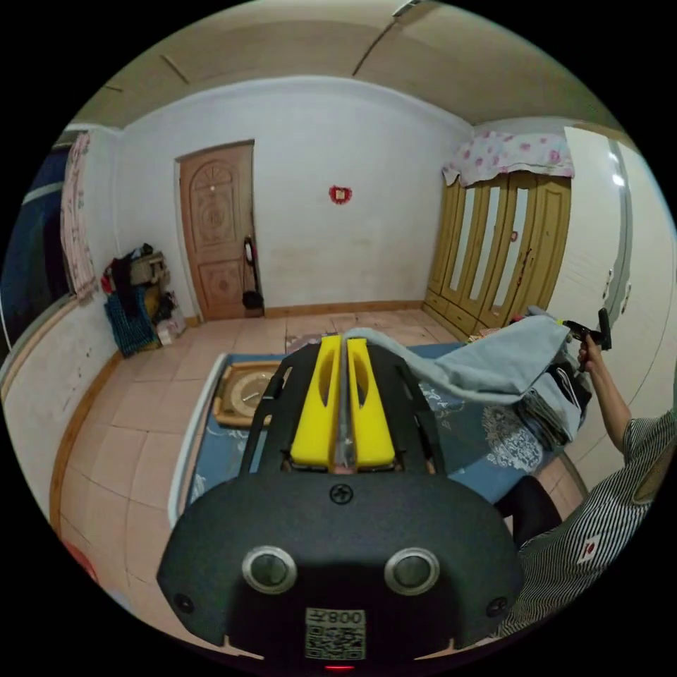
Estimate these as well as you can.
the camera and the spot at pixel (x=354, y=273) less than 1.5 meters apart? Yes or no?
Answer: no
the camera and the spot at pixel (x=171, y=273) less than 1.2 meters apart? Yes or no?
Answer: no
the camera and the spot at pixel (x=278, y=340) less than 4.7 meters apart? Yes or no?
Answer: yes
